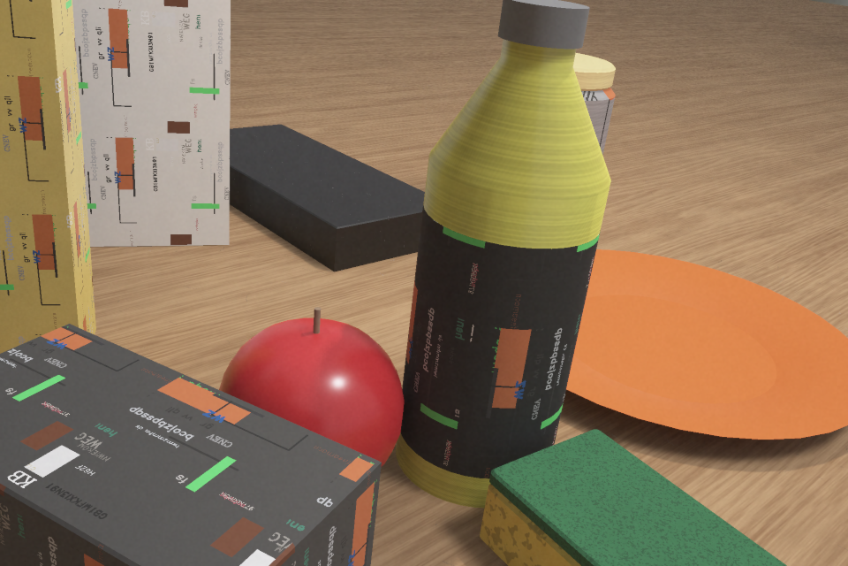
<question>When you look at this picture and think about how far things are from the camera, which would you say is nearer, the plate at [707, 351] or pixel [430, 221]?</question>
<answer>pixel [430, 221]</answer>
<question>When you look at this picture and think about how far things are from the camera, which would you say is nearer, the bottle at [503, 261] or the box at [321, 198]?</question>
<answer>the bottle</answer>
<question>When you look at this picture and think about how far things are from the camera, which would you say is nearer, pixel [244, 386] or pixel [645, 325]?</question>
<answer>pixel [244, 386]</answer>
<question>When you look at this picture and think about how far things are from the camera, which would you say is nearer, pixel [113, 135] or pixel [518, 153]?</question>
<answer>pixel [518, 153]</answer>
